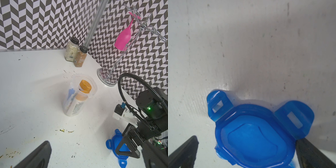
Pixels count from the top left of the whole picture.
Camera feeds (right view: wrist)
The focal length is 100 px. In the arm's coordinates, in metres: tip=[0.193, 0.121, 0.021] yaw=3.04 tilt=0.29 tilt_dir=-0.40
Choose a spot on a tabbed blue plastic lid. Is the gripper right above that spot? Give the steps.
Tabbed blue plastic lid: at (253, 134)
Spot straight below the gripper: (243, 139)
Error right in the picture: about 0.009 m
Error up in the picture: about 0.008 m
Picture right, in the arm's axes = (cos(yaw), sin(yaw)) = (cos(3.04), sin(3.04)) = (-0.995, 0.101)
Picture up, in the arm's axes = (-sin(yaw), cos(yaw)) = (-0.101, -0.995)
Move = error right * picture right + error up * picture up = 0.009 * (-0.995, 0.101) + 0.008 * (-0.101, -0.995) = (-0.010, -0.007) m
Goal = tip + move = (0.193, 0.121) + (-0.010, -0.007) = (0.183, 0.114) m
Length of the move = sqrt((-0.010)^2 + (-0.007)^2) = 0.012 m
Lined up (within 0.02 m)? 0.012 < 0.02, so yes
